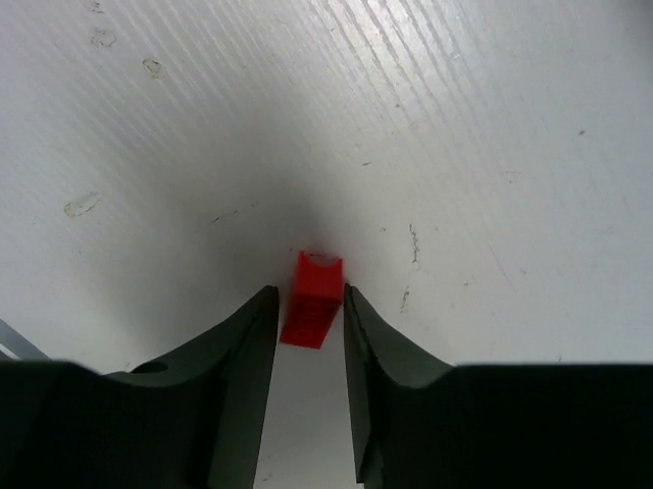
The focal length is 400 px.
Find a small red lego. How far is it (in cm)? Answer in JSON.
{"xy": [318, 274], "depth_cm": 14.1}
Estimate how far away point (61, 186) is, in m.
0.129
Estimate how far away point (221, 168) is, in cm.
13.0
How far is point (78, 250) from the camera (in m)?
0.138
